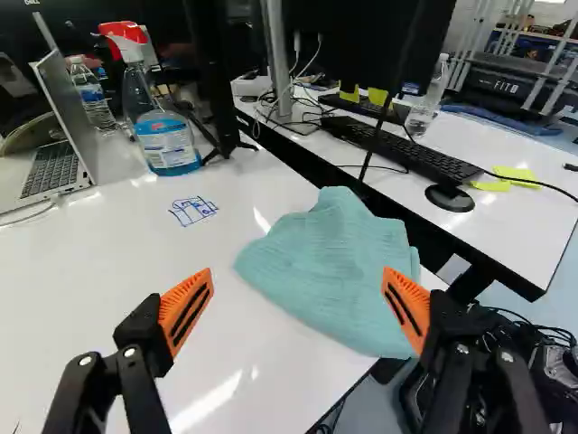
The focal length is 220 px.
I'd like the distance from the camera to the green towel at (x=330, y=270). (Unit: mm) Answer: 285
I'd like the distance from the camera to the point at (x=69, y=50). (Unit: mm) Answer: 1090
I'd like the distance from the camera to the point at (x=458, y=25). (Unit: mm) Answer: 3214
